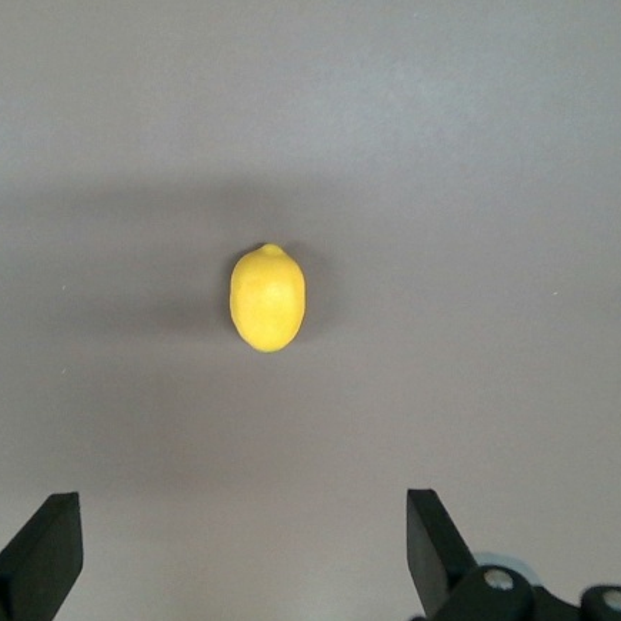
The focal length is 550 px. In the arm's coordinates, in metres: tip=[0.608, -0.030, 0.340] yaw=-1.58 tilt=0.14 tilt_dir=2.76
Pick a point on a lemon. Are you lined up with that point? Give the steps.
Lemon: pixel (269, 281)
Going straight down, the gripper lands at: (281, 287)
Offset right in the picture ≈ -0.010 m
Offset up in the picture ≈ 0.005 m
Picture right, in the arm's axes = (cos(yaw), sin(yaw)) = (cos(-1.58), sin(-1.58)) = (-0.009, -1.000)
Picture up, in the arm's axes = (-sin(yaw), cos(yaw)) = (1.000, -0.009)
Move = offset right × picture right + offset up × picture up = -0.010 × (-0.009, -1.000) + 0.005 × (1.000, -0.009) = (0.005, 0.010) m
Goal = tip + move = (0.608, -0.030) + (0.005, 0.010) = (0.613, -0.020) m
Distance to move = √(0.005² + 0.010²) = 0.011 m
Lined up (within 0.02 m)? 0.011 < 0.02, so yes
